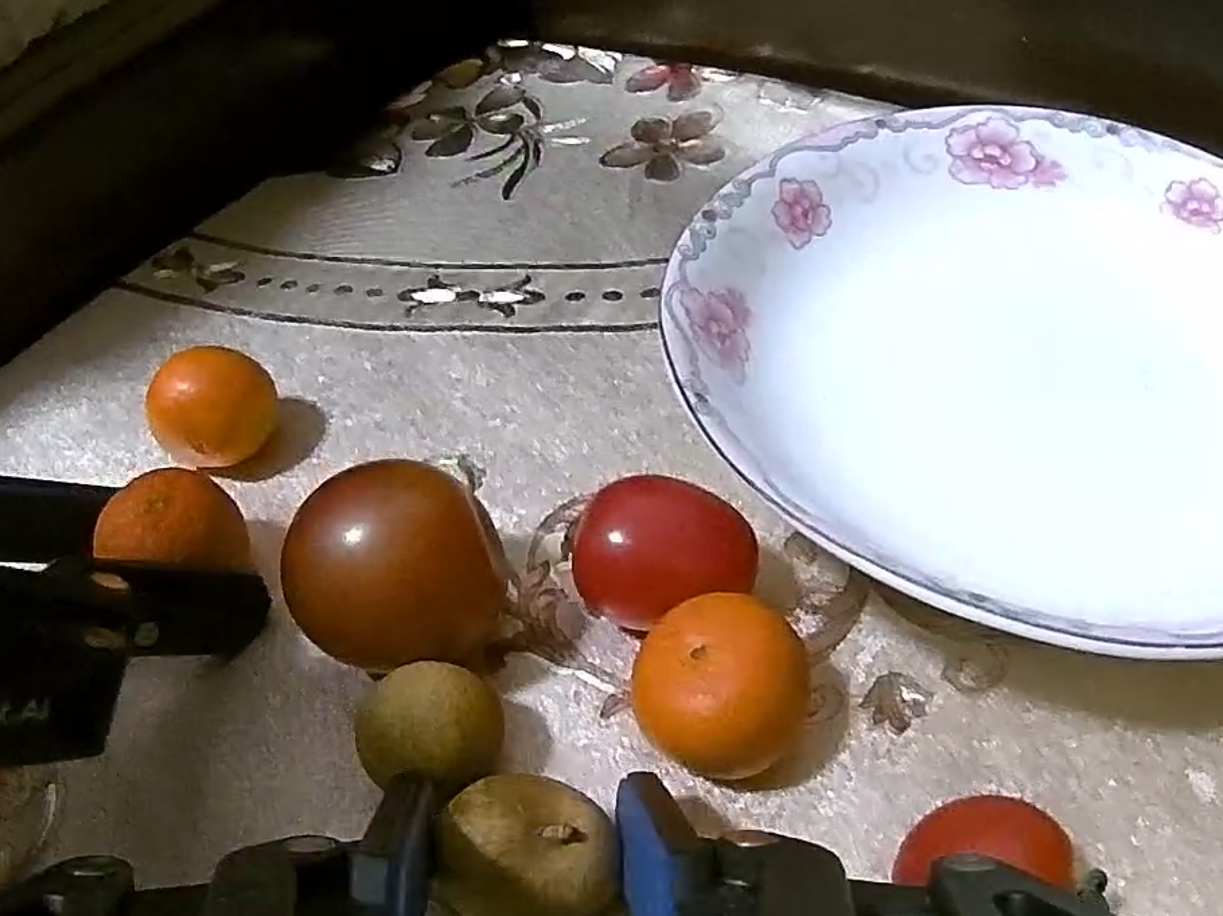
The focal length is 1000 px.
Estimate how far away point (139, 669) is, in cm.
20.7
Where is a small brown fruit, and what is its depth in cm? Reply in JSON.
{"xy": [526, 856], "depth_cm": 12.9}
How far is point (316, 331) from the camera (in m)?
0.278
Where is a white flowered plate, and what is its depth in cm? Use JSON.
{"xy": [1052, 378], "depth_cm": 20.6}
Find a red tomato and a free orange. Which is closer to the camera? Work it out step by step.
Red tomato: pixel (662, 549), depth ≈ 17.7 cm
Free orange: pixel (720, 685), depth ≈ 15.6 cm
Compare the depths: 15.6 < 17.7
Closer: free orange
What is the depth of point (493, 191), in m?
0.313
